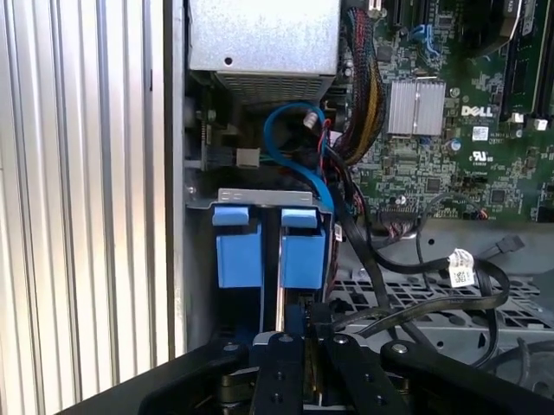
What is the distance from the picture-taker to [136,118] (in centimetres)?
31.1

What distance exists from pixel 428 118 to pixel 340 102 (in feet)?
0.239

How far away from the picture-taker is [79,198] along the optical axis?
321 mm

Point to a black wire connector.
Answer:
[318, 314]

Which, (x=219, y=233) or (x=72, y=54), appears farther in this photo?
(x=72, y=54)

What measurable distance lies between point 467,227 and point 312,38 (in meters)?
0.247

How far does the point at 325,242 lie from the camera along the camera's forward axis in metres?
0.166

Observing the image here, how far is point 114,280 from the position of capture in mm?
333

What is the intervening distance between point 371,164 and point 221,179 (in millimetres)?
150

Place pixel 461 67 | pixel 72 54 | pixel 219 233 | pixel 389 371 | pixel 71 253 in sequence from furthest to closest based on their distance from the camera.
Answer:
1. pixel 71 253
2. pixel 72 54
3. pixel 461 67
4. pixel 219 233
5. pixel 389 371

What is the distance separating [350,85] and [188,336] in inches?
8.73

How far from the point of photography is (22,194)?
0.321 metres

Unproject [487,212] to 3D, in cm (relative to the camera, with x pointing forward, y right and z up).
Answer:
(29.8, 18.4, -0.1)

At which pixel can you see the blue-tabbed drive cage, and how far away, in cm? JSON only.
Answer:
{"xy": [269, 246], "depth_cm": 17.4}

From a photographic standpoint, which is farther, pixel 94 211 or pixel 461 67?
pixel 94 211

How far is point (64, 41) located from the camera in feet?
0.984

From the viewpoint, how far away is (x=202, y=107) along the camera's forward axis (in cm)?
16.8

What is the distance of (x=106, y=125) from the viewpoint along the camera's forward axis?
31.1cm

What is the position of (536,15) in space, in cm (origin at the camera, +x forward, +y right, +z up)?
(25.3, 19.2, 14.6)
